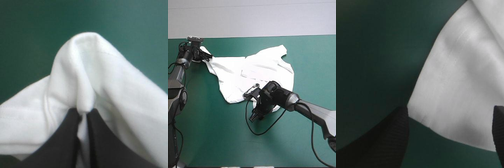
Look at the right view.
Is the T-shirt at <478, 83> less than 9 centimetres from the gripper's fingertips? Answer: yes
